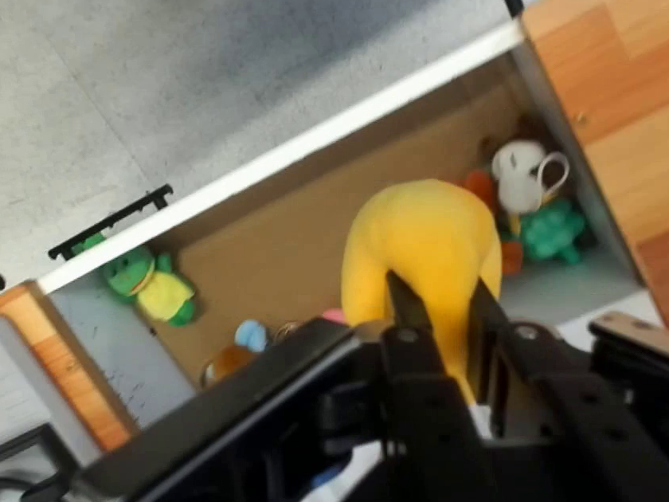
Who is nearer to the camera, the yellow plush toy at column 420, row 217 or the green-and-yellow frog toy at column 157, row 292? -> The yellow plush toy.
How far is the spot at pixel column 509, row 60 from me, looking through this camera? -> 0.359 m.
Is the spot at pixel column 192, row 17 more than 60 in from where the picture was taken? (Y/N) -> N.
